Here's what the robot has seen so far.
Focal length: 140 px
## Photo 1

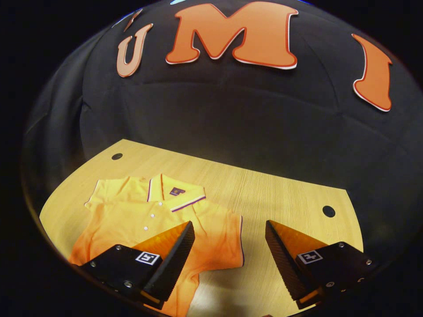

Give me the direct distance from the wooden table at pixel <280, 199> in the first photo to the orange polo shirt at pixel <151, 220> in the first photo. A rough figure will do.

Around 35 centimeters

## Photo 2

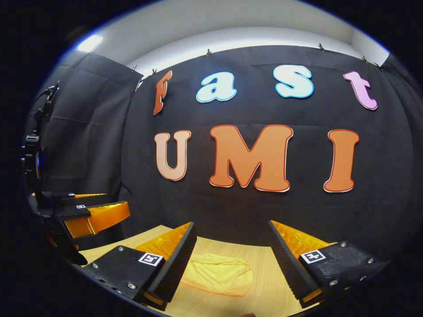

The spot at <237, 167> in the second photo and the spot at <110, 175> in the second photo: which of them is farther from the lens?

The spot at <110, 175> in the second photo

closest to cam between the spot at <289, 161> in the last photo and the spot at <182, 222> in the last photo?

The spot at <289, 161> in the last photo

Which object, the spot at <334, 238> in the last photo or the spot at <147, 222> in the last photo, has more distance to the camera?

The spot at <147, 222> in the last photo

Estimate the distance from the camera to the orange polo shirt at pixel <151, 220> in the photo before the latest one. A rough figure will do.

Around 29 centimeters

